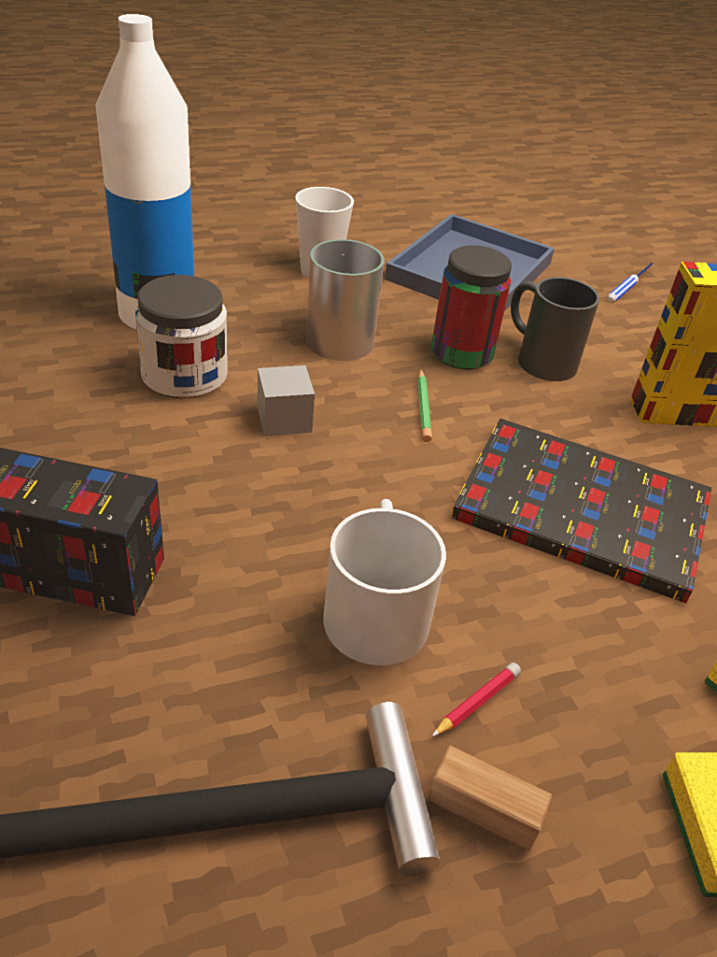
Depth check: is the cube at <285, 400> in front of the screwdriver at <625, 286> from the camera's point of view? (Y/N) Y
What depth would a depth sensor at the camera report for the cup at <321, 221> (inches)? About 40.5 in
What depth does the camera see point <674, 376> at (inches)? About 34.8 in
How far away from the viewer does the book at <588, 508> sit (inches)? About 31.0 in
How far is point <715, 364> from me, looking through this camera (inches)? About 34.5 in
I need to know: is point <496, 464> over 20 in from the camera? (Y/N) Y
